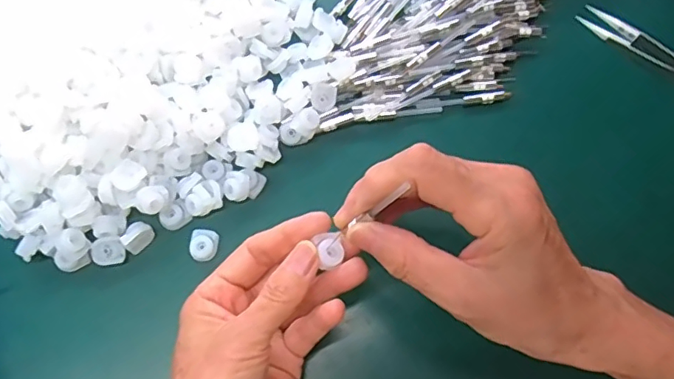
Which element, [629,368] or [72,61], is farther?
[72,61]

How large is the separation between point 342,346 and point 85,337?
0.16 metres

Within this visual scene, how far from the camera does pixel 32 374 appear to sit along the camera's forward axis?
1.045ft

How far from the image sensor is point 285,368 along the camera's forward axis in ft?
0.93

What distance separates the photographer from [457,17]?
0.37m

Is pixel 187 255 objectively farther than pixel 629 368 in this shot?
Yes

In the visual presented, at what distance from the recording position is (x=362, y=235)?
9.64 inches

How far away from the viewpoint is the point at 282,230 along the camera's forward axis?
280 millimetres

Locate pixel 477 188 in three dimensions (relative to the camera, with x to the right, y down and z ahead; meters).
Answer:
(0.056, 0.000, 0.215)

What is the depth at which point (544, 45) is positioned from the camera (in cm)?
37.9

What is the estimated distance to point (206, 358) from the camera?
24.3cm

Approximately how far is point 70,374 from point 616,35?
0.43m

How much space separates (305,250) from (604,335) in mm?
142

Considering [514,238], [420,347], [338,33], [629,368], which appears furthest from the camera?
[338,33]

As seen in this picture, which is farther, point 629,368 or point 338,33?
point 338,33

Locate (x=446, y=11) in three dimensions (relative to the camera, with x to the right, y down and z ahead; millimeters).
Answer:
(76, -122, 371)

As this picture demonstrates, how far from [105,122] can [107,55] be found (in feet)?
0.15

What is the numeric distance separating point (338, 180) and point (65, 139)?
0.17m

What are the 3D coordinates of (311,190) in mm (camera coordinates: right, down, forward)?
(-16, 1, 351)

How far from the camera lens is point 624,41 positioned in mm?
382

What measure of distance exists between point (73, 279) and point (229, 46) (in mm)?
174

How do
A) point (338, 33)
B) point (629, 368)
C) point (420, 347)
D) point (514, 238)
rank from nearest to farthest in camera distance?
point (514, 238), point (629, 368), point (420, 347), point (338, 33)

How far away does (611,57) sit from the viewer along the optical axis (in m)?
0.38
